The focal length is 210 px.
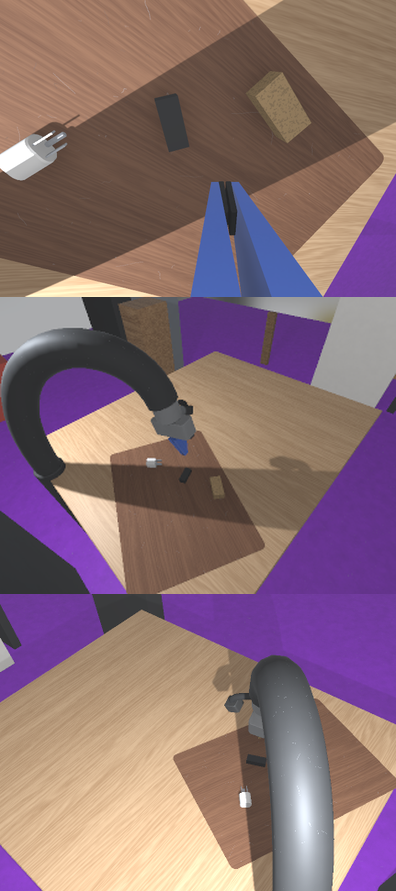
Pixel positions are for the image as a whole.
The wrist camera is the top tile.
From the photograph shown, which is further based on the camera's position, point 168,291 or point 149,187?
point 168,291

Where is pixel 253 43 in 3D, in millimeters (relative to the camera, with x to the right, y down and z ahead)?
(51, -95, 190)

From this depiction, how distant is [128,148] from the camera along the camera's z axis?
20.1cm

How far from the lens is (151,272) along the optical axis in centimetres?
27.1

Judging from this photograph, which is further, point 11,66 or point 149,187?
point 149,187

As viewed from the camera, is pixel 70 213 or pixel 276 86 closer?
pixel 276 86

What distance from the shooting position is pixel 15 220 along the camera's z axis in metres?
0.204

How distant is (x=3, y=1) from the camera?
14.3 centimetres

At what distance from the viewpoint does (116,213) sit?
225mm

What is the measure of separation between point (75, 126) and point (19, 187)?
0.080 m

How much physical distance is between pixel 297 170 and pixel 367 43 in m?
0.150

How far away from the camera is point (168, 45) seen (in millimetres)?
175

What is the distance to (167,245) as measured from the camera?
0.258 meters

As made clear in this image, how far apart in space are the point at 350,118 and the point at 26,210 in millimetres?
361

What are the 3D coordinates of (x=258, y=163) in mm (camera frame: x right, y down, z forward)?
(70, 17, 242)

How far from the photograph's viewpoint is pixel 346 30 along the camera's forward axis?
0.205 m

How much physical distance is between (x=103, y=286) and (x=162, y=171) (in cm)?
17.5
